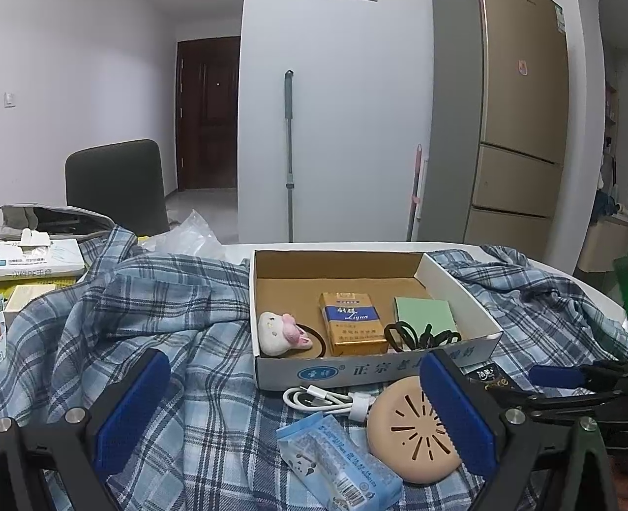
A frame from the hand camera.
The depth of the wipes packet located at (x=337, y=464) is 14 centimetres.
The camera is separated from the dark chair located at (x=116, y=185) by 81 centimetres.
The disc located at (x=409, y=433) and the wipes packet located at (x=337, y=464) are 6 centimetres apart.
